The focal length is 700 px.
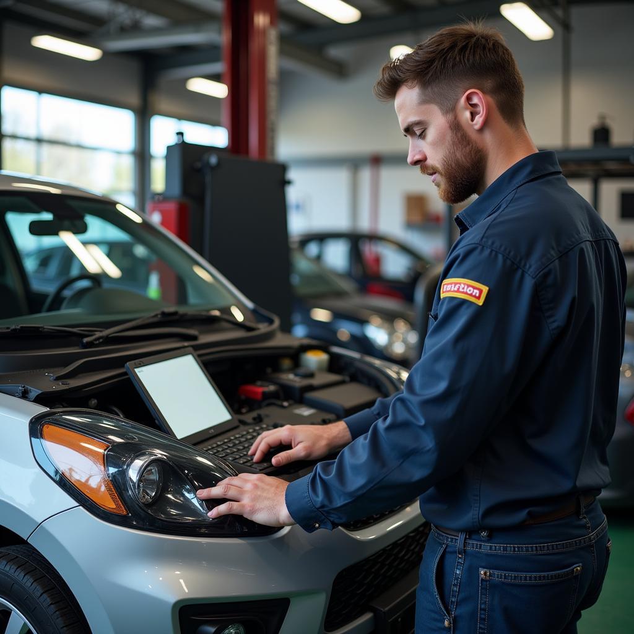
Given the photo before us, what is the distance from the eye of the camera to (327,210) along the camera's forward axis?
50.7 feet

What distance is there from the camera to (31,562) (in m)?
1.51

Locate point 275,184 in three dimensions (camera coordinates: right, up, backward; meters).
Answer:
(-0.26, 0.83, -4.36)

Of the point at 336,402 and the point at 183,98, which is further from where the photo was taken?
the point at 183,98

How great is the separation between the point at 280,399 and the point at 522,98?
1250 millimetres

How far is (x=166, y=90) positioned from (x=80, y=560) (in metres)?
14.1

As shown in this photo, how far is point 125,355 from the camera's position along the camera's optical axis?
195cm

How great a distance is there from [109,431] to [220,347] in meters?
0.72

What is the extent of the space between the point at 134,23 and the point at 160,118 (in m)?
3.63

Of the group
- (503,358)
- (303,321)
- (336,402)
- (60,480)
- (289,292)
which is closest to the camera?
(503,358)

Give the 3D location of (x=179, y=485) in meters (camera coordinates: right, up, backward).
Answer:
(-0.30, -0.36, -1.50)

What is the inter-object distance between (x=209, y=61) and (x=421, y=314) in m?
10.4

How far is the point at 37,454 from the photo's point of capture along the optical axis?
4.92 feet

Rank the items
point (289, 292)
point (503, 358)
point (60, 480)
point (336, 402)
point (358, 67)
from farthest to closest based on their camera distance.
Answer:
1. point (358, 67)
2. point (289, 292)
3. point (336, 402)
4. point (60, 480)
5. point (503, 358)

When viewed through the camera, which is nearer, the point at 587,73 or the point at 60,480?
the point at 60,480

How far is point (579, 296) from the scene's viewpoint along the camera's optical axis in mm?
1191

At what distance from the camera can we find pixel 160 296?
8.76ft

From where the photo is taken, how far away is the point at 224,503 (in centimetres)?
146

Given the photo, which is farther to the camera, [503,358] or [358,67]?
[358,67]

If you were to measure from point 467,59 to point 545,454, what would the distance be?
0.73 meters

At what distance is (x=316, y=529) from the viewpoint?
138 cm

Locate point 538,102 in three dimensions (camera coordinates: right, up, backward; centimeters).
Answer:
(396, 383, -1248)

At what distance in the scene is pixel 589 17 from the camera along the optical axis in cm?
1179
